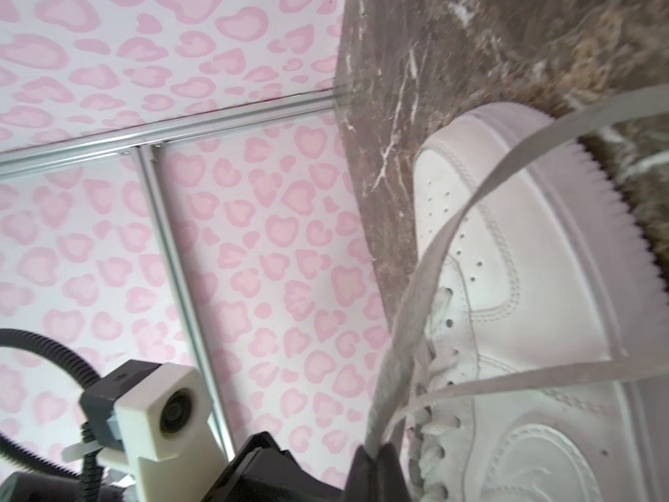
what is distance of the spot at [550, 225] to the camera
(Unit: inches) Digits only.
4.8

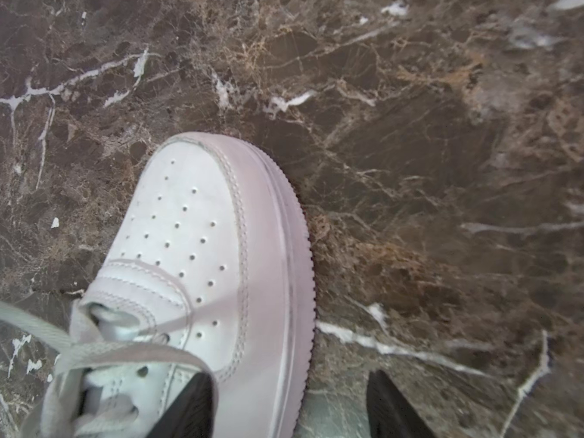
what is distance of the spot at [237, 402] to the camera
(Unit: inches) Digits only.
4.5

